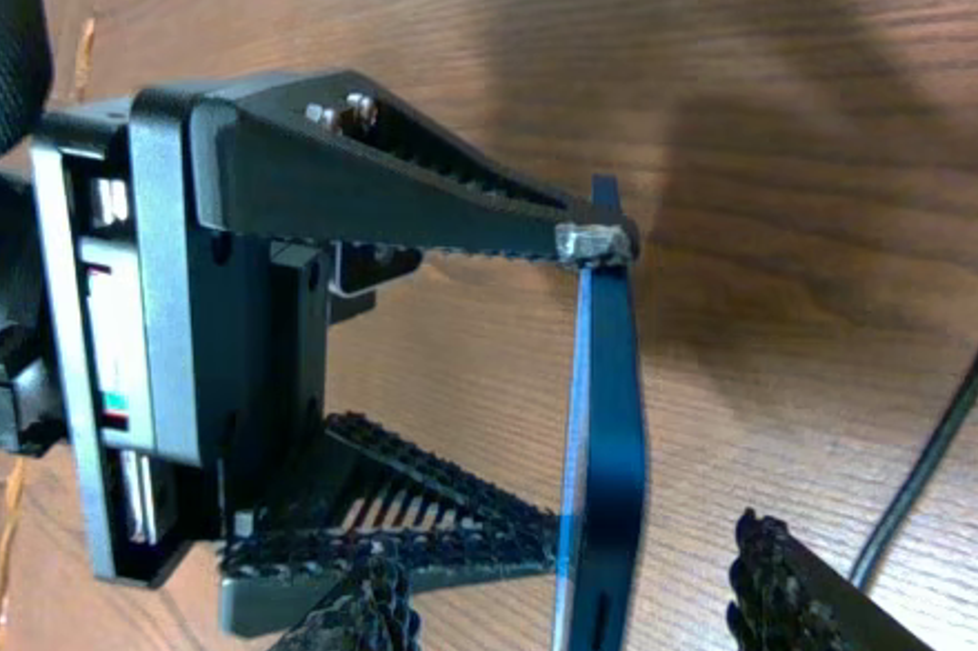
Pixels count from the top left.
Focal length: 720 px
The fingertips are 14.0 centimetres off the table.
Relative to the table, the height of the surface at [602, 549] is 14.7 centimetres.
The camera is 21.5 centimetres above the table.
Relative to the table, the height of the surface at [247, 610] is 13.6 centimetres.
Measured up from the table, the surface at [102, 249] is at 17.5 centimetres.
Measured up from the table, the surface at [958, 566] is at 0.0 centimetres.
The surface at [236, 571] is 13.8 centimetres above the table.
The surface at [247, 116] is 16.5 centimetres above the table.
